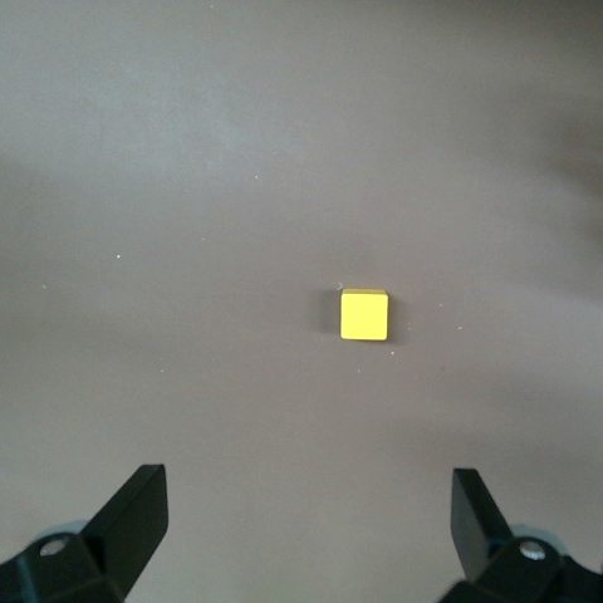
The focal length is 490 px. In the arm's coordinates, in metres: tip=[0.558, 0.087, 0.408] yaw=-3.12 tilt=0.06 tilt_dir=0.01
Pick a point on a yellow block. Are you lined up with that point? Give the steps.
Yellow block: at (363, 307)
Where the gripper would land: (354, 320)
Offset right in the picture ≈ 0.010 m
Offset up in the picture ≈ 0.015 m
Picture right, in the arm's axes = (cos(yaw), sin(yaw)) = (cos(-3.12), sin(-3.12)) = (-1.000, -0.022)
Picture up, in the arm's axes = (-sin(yaw), cos(yaw)) = (0.022, -1.000)
Move = offset right × picture right + offset up × picture up = 0.010 × (-1.000, -0.022) + 0.015 × (0.022, -1.000) = (-0.010, -0.015) m
Goal = tip + move = (0.558, 0.087) + (-0.010, -0.015) = (0.548, 0.072) m
Length of the move = √((-0.010)² + (-0.015)²) = 0.018 m
Lined up (within 0.02 m)? 0.018 < 0.02, so yes
